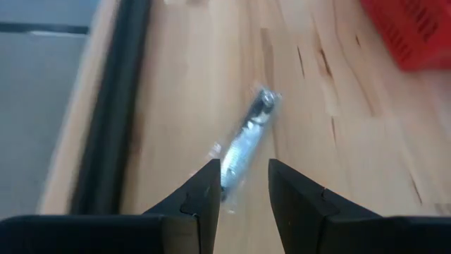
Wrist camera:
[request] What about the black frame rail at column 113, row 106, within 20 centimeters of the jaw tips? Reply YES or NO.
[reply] YES
